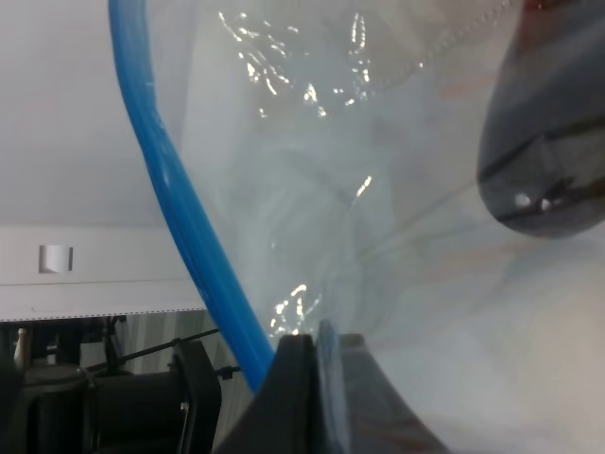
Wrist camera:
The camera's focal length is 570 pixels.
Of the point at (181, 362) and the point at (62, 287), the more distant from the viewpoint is the point at (62, 287).
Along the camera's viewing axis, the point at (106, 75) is 32.6 inches out.
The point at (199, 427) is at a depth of 24.0 inches.
